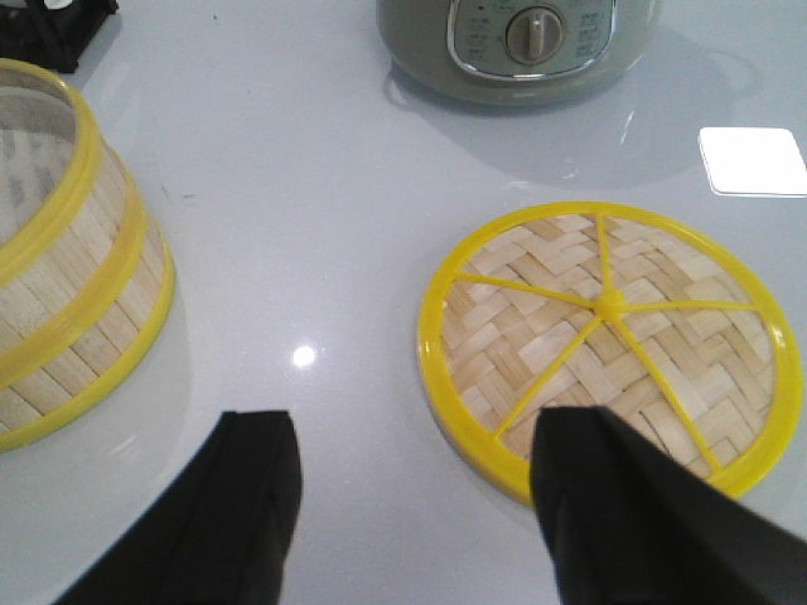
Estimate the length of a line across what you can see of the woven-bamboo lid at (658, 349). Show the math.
Real size ≈ 21.8 cm
Edge pixels: (419, 356), (796, 345)
Size in the image = √((796 - 419)² + (356 - 345)²) = 377 px
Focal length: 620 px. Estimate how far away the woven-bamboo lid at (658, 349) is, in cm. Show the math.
Depth = focal length · real size / size in the image = 620 · 21.8 / 377 = 35.9 cm
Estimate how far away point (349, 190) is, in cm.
48.7
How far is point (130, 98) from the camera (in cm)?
57.5
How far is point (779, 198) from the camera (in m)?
0.458
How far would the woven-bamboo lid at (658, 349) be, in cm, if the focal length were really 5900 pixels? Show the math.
Depth = focal length · real size / size in the image = 5900 · 21.8 / 377 = 341.2 cm
